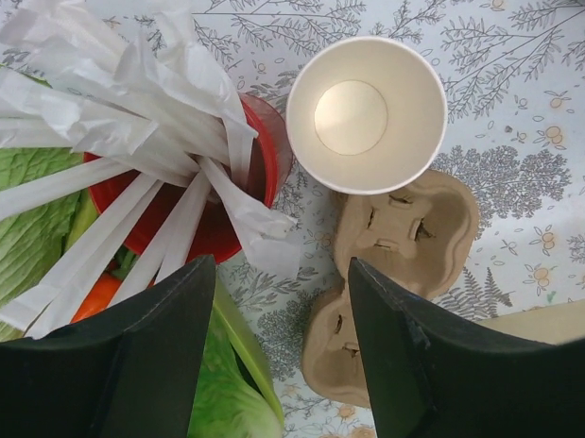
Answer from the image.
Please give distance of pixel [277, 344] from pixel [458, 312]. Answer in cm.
About 18.9 centimeters

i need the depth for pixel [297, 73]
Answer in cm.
About 32.2 centimeters

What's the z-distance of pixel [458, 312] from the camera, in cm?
About 37.3 centimeters

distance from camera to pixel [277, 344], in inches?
About 15.7 inches

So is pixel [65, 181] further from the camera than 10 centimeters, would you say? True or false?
True

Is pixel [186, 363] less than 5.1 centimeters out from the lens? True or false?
False

